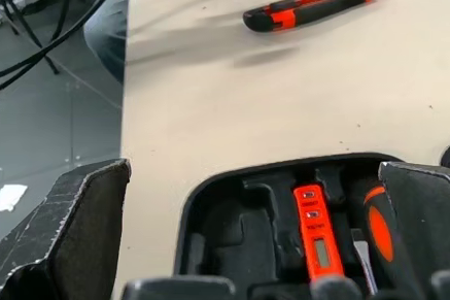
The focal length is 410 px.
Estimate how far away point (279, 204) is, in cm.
23.6
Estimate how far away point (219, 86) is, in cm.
35.1
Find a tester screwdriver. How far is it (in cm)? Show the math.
Pixel: (316, 241)
Endpoints: (301, 235), (332, 228)
Size in pixels = √((332 − 301)² + (235 − 228)²) = 32 px
Physical size ≈ 1.7 cm
Distance = focal length × physical size / size in pixels = 410 × 1.7 / 32 = 21.8 cm
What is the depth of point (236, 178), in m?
0.246
